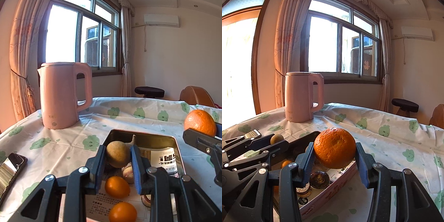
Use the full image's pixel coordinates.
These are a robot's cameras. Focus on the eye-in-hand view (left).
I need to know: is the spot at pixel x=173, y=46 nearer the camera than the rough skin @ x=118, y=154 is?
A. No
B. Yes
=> A. No
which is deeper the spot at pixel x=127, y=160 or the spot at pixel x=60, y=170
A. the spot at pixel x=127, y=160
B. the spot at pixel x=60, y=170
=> B. the spot at pixel x=60, y=170
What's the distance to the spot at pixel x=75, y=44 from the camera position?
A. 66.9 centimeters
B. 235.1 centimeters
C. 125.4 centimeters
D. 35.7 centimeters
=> C. 125.4 centimeters
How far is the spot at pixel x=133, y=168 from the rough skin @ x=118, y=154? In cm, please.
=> 1.9 centimeters
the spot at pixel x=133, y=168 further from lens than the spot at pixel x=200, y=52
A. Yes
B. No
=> B. No
